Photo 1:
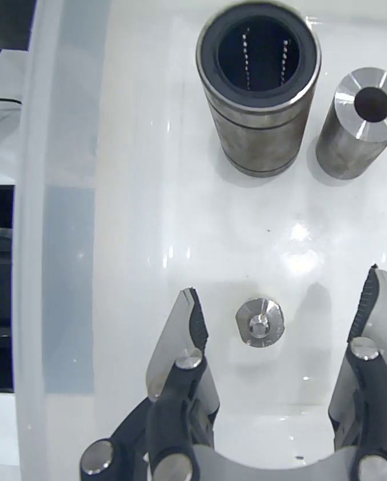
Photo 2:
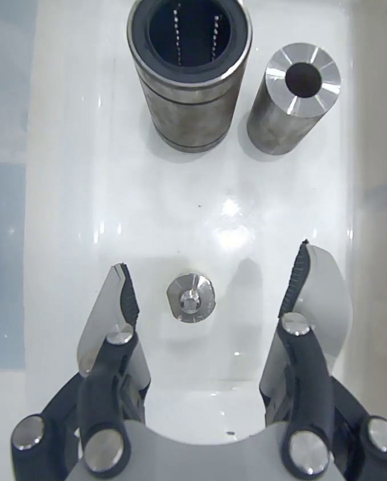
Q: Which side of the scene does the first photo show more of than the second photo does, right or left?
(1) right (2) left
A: (2)
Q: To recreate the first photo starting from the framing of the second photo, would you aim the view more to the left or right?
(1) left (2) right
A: (1)
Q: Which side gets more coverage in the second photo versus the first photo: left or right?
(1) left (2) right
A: (2)
